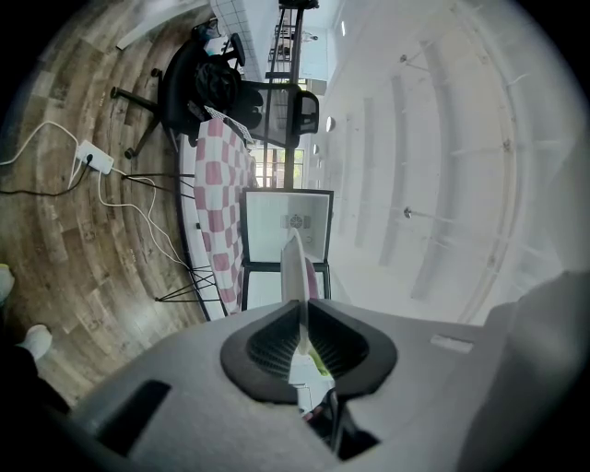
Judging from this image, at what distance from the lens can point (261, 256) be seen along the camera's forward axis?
2.711ft

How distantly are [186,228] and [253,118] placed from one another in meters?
1.111

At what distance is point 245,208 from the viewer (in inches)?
27.55

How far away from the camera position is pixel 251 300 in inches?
25.45

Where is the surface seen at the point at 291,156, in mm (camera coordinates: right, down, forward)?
(-44, -633, 1030)

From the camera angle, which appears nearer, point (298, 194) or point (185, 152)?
point (298, 194)

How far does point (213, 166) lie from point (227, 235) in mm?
288

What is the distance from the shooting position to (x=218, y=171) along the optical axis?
0.456m

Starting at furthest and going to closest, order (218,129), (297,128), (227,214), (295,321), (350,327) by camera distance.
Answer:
(297,128) → (227,214) → (218,129) → (295,321) → (350,327)

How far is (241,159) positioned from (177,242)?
1.030 meters

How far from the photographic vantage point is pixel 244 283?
67.1cm

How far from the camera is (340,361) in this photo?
67mm

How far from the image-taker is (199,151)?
41.1cm

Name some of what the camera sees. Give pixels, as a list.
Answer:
- plate (293, 268)

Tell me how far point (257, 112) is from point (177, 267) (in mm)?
1473

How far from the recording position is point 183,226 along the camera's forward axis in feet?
3.572

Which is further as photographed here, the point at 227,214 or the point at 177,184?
the point at 177,184

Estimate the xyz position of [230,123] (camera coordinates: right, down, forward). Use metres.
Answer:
(-0.294, -0.486, 0.478)
